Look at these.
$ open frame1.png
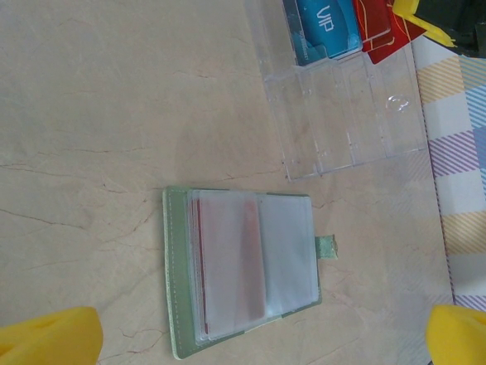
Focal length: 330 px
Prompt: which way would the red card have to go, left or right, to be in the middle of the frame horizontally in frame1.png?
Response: left

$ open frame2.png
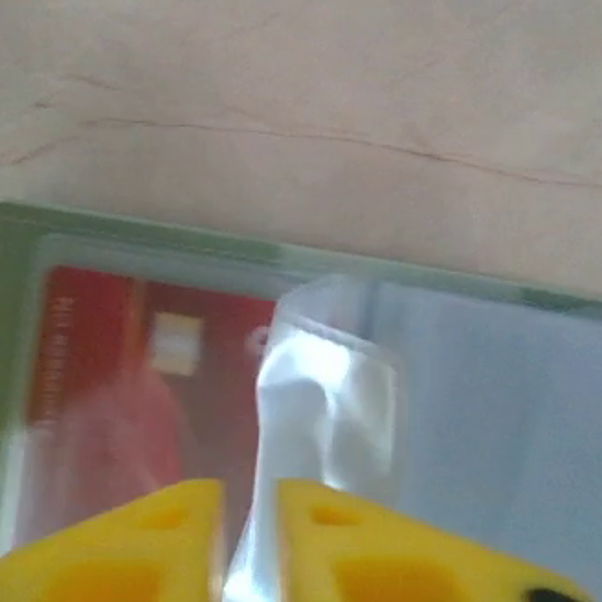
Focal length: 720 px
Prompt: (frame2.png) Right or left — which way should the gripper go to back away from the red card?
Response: right

